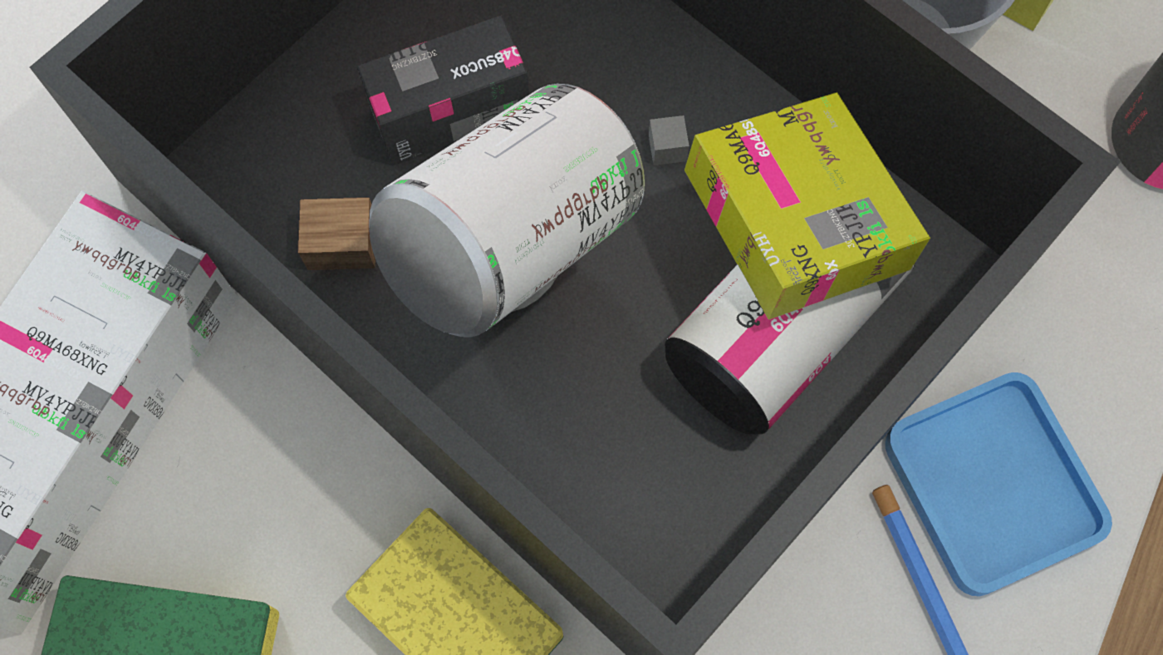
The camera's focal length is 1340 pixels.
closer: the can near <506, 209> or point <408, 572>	The can near <506, 209>
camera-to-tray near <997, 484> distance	67 centimetres
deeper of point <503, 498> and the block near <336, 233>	The block near <336, 233>
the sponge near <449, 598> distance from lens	63 centimetres
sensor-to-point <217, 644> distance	62 centimetres
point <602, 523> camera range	66 centimetres
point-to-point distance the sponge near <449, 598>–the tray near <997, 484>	28 centimetres
